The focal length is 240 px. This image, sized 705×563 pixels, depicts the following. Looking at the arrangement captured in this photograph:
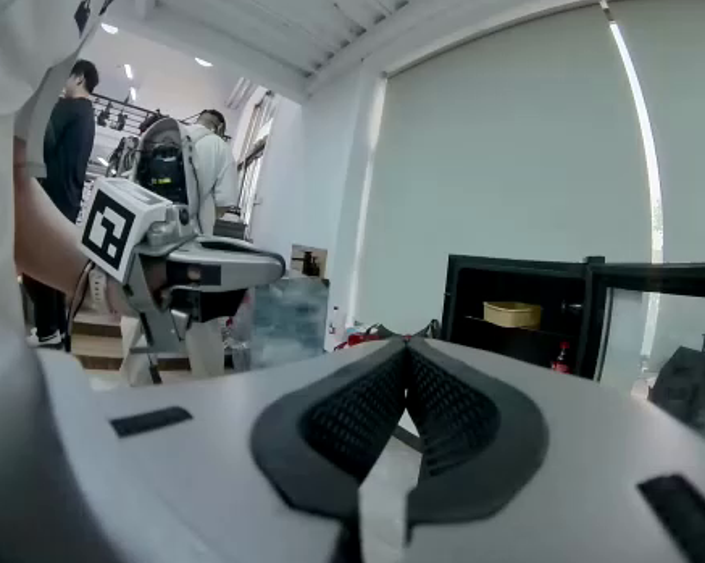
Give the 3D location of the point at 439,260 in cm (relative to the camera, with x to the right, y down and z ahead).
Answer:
(48.8, -10.9, 132.0)

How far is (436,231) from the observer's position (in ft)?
4.34

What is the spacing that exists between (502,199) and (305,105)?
8.196 feet

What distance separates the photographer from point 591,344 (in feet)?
1.05

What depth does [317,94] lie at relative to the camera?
7.165 feet

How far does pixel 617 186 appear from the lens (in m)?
0.57

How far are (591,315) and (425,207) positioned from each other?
3.884ft

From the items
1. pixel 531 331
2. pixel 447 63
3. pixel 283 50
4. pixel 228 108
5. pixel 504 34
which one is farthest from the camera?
pixel 228 108

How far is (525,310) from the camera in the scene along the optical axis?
53.0 centimetres

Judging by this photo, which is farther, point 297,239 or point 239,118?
point 239,118

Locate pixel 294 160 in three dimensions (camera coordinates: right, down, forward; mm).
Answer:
(-672, -1264, 2447)

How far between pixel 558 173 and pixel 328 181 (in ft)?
5.30

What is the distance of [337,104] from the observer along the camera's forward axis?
1.83m

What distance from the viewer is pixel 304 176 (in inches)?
87.64

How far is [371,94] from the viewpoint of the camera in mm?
1630

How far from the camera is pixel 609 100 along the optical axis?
0.49 m

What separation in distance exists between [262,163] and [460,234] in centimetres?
330.4

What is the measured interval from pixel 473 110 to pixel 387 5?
122.2cm

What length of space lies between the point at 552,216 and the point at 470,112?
2.612 ft

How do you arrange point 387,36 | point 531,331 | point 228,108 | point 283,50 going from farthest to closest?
point 228,108 → point 283,50 → point 387,36 → point 531,331

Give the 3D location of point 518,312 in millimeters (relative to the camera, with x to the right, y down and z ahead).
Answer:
(405, 94, 527)

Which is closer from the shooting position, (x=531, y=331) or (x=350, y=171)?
(x=531, y=331)
